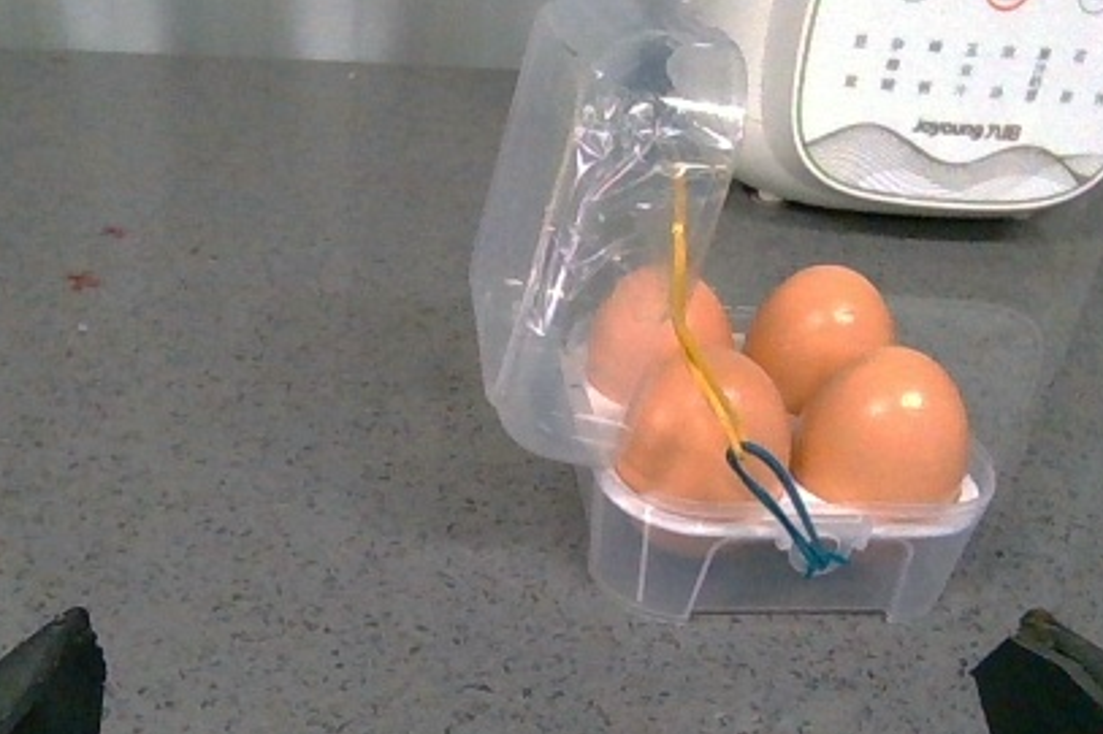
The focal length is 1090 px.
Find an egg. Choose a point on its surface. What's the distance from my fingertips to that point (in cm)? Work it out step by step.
Where the fingertips would meet: pixel (540, 650), depth ≈ 10.2 cm
Egg: pixel (884, 434), depth ≈ 24.7 cm
Forward = object depth - fingertip depth = 24.7 - 10.2 = 14.5 cm
Right of the fingertips ≈ 9.1 cm
Down from the fingertips ≈ -1.9 cm
Distance = √(forward² + right² + down²) = √(14.5² + 9.1² + (-1.9)²) = 17.2 cm
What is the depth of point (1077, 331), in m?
0.427
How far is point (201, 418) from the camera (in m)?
0.335
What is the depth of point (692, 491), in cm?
24.7
